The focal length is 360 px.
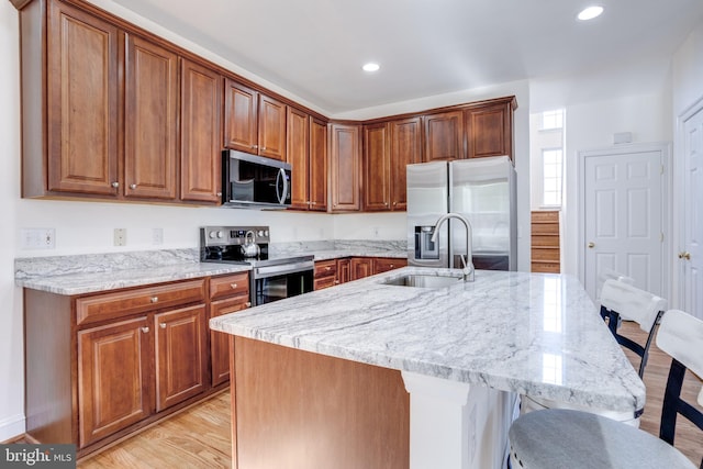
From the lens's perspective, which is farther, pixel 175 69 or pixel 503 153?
pixel 503 153

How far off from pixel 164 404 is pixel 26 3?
2.31 m

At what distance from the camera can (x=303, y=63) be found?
3250 millimetres

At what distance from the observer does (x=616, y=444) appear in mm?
967

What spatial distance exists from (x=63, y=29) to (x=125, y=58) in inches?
12.4

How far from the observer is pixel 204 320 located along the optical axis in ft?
7.59

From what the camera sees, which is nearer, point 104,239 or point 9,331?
point 9,331

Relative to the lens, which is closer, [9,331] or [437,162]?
[9,331]

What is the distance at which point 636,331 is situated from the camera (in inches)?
153

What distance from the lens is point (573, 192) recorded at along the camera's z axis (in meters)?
4.62

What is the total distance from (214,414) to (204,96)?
218 centimetres

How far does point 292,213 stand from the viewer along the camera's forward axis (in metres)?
3.98

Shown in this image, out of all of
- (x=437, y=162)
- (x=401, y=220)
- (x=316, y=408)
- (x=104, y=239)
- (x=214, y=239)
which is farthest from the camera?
(x=401, y=220)

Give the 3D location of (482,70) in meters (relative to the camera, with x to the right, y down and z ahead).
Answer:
(1.24, -1.54, 3.41)

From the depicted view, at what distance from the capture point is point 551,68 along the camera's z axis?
341cm

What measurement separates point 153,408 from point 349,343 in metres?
1.80

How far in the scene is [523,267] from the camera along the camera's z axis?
3717 millimetres

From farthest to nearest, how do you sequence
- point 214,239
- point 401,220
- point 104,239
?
1. point 401,220
2. point 214,239
3. point 104,239

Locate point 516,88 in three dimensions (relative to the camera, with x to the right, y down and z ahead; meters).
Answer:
(1.69, -1.49, 3.70)

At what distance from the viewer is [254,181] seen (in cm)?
298

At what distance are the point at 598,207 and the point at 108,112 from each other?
200 inches

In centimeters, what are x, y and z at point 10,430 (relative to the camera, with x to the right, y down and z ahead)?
(-184, 105, 195)

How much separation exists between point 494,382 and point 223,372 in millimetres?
2241
